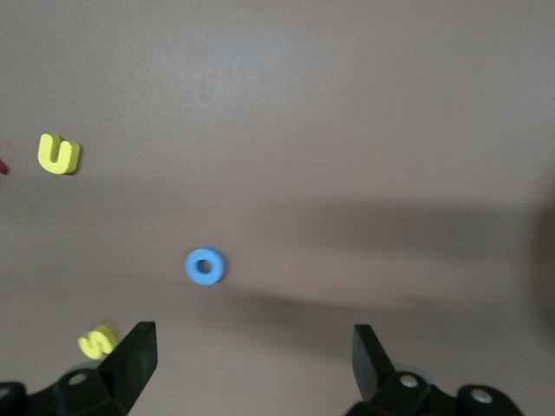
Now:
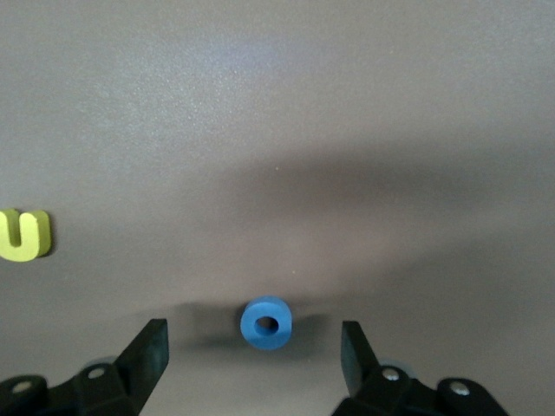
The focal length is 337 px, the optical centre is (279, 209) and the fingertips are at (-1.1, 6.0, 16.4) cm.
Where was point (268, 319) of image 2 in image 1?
[206, 262]
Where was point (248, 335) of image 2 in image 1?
[188, 269]
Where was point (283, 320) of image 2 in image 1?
[217, 266]
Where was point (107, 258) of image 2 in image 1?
[110, 188]
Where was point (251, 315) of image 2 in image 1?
[195, 256]
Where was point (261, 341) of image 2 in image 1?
[196, 276]
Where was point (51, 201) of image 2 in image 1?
[85, 138]
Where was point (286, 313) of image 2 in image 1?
[221, 262]
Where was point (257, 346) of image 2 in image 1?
[192, 278]
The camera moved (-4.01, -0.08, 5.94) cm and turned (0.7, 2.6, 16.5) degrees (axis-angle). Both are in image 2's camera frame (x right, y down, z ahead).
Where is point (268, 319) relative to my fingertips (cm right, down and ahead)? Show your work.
Same point in image 1: (206, 262)
Lens distortion: small
Corrected for the turn = (206, 262) rotated by (-0.7, -2.6, -16.5) degrees = (209, 288)
Shift in x = 209 − 268 = -59 px
Pixels from centre = 209 − 279 = -70 px
Depth = (focal length × move right − pixels from centre × move ahead) ÷ shift = (337 × (-4.01) − (-70) × 5.94) ÷ (-59) = (-1351.37 − (-415.8)) ÷ (-59) = -935.57 ÷ (-59) = 15.9 cm
Right of the camera = (x − centre x) × depth ÷ focal length = (268 − 279) × 15.9 ÷ 337 = -0.5 cm
Down from the camera = (y − centre y) × depth ÷ focal length = (319 − 209) × 15.9 ÷ 337 = 5.2 cm
From the fingertips = (right, down, depth) − fingertips = (-0.5, 5.2, 15.9) − (-1.1, 6.0, 16.4) = (0.6, -0.8, -0.5) cm
Between the fingers? yes
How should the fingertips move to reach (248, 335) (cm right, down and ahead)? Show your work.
Same point in image 1: (188, 269)
Lens distortion: small
Corrected for the turn = (188, 269) rotated by (-0.7, -2.6, -16.5) degrees = (193, 300)
Shift in x = 193 − 248 = -55 px
Pixels from centre = 193 − 279 = -86 px
Depth = (focal length × move right − pixels from centre × move ahead) ÷ shift = (337 × (-4.01) − (-86) × 5.94) ÷ (-55) = (-1351.37 − (-510.84)) ÷ (-55) = -840.53 ÷ (-55) = 15.3 cm
Right of the camera = (x − centre x) × depth ÷ focal length = (248 − 279) × 15.3 ÷ 337 = -1.4 cm
Down from the camera = (y − centre y) × depth ÷ focal length = (335 − 209) × 15.3 ÷ 337 = 5.7 cm
From the fingertips = (right, down, depth) − fingertips = (-1.4, 5.7, 15.3) − (-1.1, 6.0, 16.4) = (-0.3, -0.3, -1.1) cm
Between the fingers? yes
